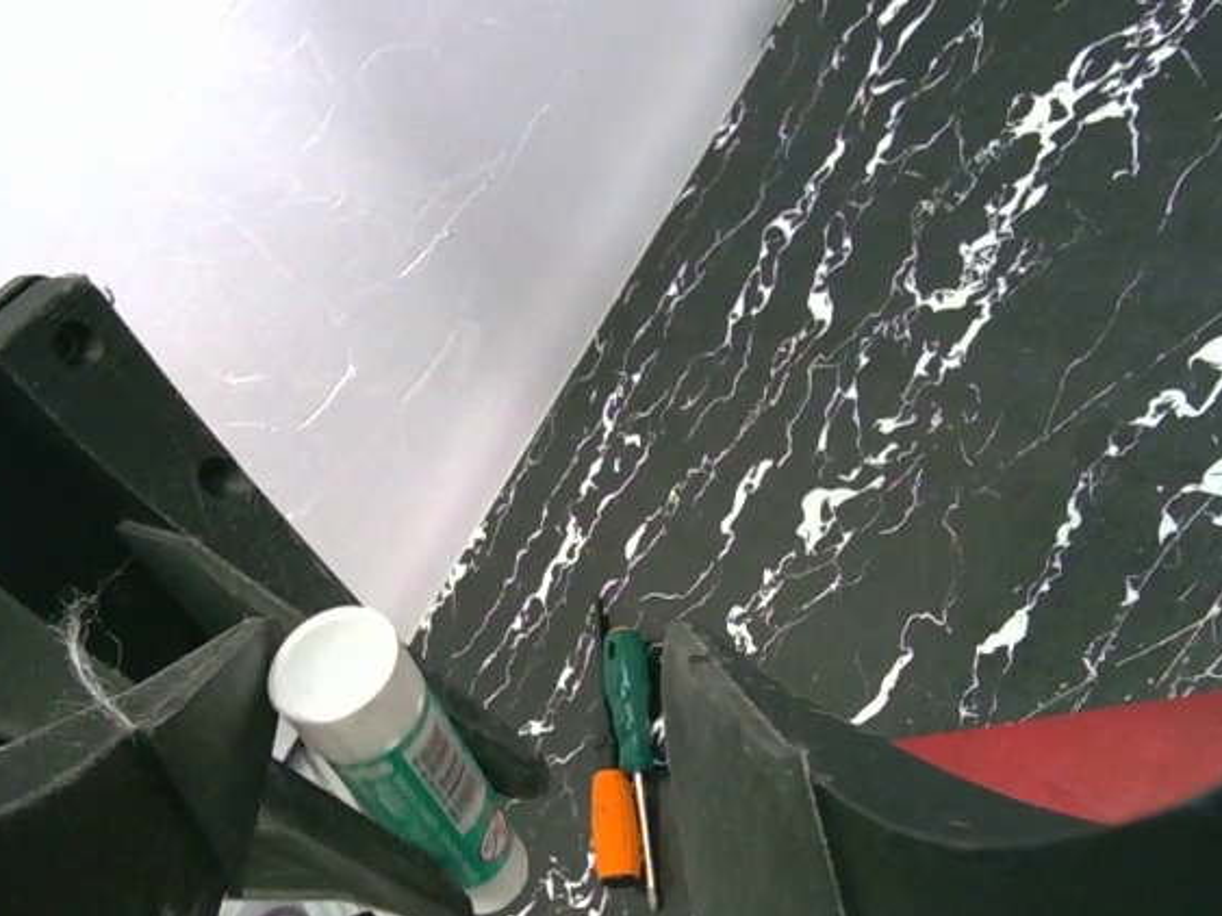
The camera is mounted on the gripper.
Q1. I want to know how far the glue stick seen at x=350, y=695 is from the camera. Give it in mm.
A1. 130 mm

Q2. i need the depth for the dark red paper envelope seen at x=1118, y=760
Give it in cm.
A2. 39.2 cm

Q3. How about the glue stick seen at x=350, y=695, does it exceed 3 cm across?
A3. no

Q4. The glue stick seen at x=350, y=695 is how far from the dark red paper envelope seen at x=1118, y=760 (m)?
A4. 0.387 m

